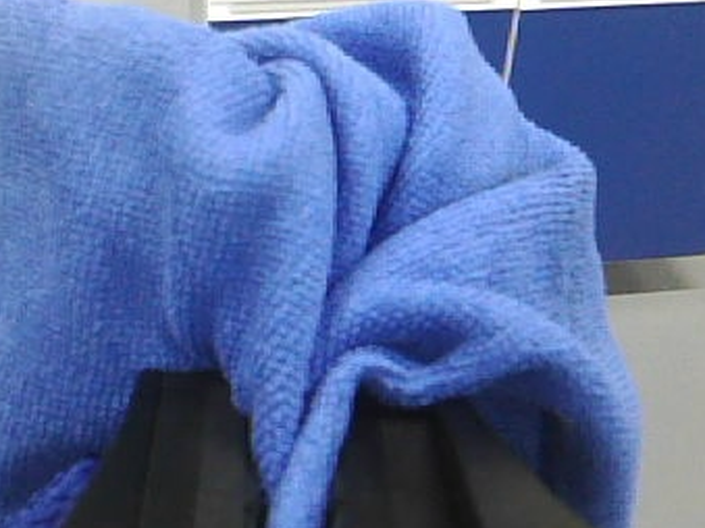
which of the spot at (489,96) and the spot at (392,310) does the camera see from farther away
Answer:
the spot at (489,96)
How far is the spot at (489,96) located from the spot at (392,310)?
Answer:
3.6 cm
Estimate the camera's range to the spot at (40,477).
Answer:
12.2 cm
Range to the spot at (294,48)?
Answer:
12.4 cm
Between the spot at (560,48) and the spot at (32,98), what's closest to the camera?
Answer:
the spot at (32,98)
